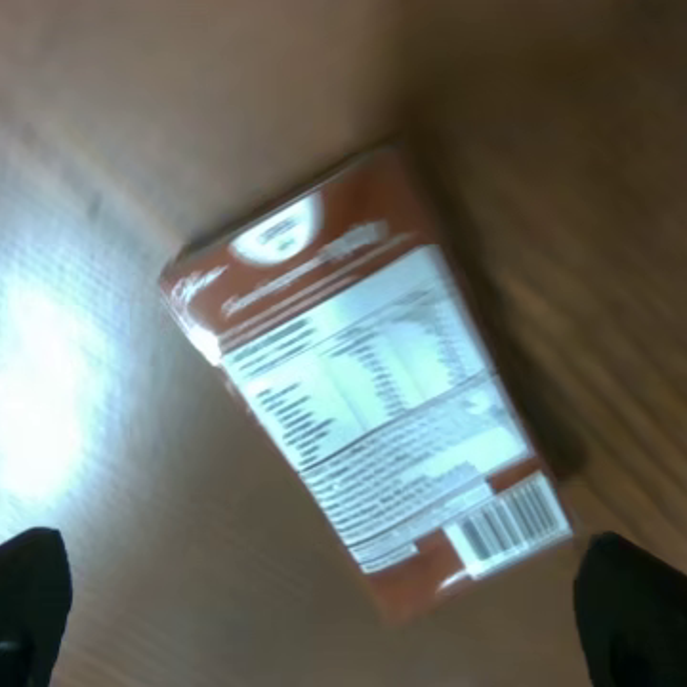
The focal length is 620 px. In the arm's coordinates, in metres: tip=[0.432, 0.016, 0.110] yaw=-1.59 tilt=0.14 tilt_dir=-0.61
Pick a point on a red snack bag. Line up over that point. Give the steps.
Red snack bag: at (319, 306)
Spot straight below the gripper: (291, 352)
Error right in the picture ≈ 0.008 m
Error up in the picture ≈ 0.014 m
Picture right, in the arm's axes = (cos(yaw), sin(yaw)) = (cos(-1.59), sin(-1.59)) = (-0.019, -1.000)
Picture up, in the arm's axes = (-sin(yaw), cos(yaw)) = (1.000, -0.019)
Move = error right × picture right + error up × picture up = 0.008 × (-0.019, -1.000) + 0.014 × (1.000, -0.019) = (0.014, -0.008) m
New position = tip + move = (0.432, 0.016) + (0.014, -0.008) = (0.446, 0.008) m
Distance to move = √(0.014² + (-0.008)²) = 0.016 m
Lined up before the move (within 0.02 m)? 0.016 < 0.02, so yes
